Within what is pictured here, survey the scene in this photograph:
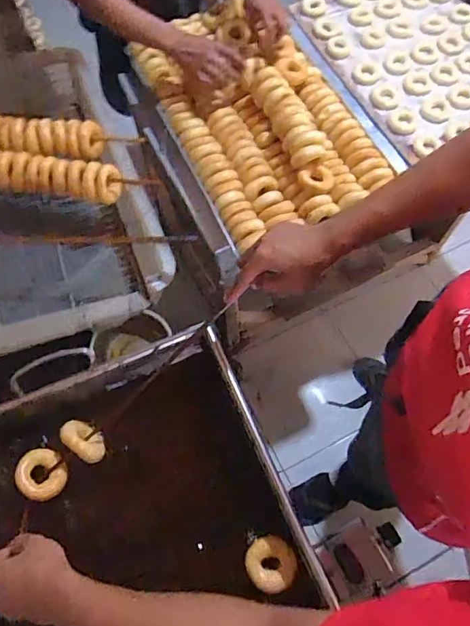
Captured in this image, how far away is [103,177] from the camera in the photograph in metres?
0.88

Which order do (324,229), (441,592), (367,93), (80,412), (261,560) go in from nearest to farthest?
(441,592) < (324,229) < (261,560) < (80,412) < (367,93)

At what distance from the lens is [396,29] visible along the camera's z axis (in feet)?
3.90

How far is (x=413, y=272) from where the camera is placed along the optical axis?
1.63 m

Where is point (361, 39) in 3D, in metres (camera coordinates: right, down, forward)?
(0.312, -0.679, 1.173)

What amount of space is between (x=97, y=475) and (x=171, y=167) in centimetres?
64.4

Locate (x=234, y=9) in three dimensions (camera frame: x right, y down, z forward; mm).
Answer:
(-2, -697, 1077)

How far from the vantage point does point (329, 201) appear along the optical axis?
0.90 metres

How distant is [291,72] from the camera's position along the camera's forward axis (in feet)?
3.29

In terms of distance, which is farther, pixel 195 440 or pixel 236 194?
pixel 236 194

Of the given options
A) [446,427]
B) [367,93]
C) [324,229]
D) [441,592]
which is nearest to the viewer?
[441,592]

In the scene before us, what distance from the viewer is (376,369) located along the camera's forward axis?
156.3 centimetres

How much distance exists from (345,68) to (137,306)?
2.594 ft

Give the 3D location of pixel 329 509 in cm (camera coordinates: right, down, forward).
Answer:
(26.4, 55.3, 136.9)

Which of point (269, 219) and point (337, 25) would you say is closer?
point (269, 219)

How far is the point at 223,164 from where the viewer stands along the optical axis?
0.95 m

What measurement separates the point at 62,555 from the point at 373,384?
1.20 meters

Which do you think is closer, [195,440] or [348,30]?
[195,440]

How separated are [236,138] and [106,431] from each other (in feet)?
2.04

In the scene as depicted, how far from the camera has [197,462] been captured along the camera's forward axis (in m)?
0.79

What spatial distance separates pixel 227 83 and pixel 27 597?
3.065ft

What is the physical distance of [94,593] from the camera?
1.570 ft

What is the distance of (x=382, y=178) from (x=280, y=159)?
20.3cm
